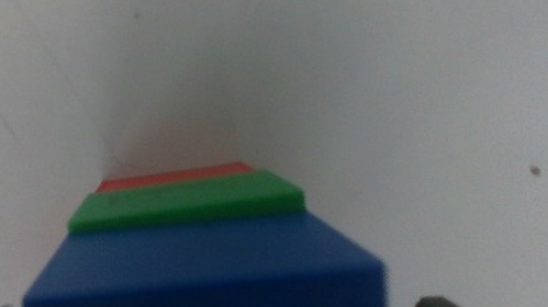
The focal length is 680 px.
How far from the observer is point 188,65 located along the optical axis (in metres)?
0.23

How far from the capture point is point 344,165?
24.3cm

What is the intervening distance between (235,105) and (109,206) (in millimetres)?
63

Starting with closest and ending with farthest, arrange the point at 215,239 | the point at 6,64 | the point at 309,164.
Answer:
1. the point at 215,239
2. the point at 6,64
3. the point at 309,164

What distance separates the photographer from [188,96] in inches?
9.16

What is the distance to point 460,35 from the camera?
246 mm

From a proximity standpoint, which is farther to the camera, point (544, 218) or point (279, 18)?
point (544, 218)

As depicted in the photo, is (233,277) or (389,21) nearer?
(233,277)

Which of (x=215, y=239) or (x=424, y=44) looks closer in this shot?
(x=215, y=239)

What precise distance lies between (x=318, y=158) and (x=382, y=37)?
1.82 inches

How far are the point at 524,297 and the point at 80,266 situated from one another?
181 millimetres

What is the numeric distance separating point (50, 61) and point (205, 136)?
58mm

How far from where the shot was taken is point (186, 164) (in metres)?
0.23

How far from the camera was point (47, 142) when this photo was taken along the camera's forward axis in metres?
0.23

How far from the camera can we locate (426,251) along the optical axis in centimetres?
25.0

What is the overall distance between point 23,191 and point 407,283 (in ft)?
0.45

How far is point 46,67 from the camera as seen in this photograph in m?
0.22

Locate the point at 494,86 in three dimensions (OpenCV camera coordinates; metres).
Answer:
(0.075, -0.023, 0.250)

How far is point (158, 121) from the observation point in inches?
9.11

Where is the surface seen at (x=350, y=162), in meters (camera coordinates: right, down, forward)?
(0.026, 0.003, 0.243)

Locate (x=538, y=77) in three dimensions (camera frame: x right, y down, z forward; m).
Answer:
(0.090, -0.026, 0.252)

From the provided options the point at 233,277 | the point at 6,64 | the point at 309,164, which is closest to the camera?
the point at 233,277

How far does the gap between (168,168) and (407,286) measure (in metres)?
0.10
